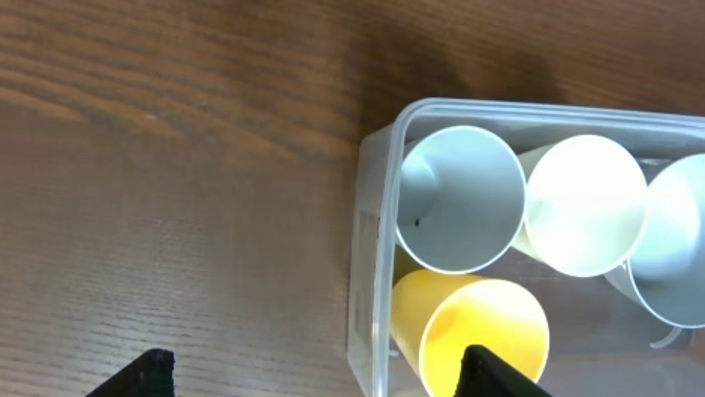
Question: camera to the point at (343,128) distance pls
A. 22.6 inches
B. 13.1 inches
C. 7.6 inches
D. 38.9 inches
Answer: B.

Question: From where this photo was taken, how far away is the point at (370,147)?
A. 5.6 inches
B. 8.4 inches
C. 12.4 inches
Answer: C.

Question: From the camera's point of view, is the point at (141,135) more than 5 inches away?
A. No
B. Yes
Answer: B.

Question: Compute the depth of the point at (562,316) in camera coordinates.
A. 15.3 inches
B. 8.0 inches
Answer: A.

